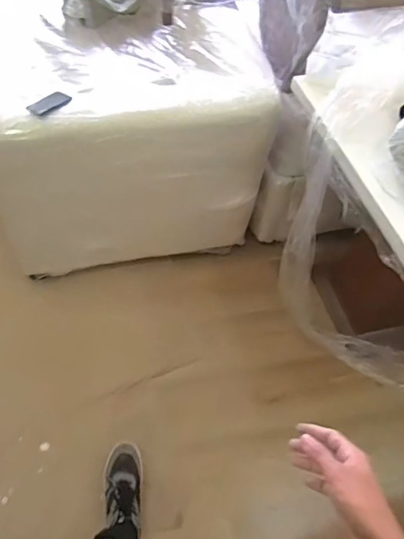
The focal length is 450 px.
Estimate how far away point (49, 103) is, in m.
1.240
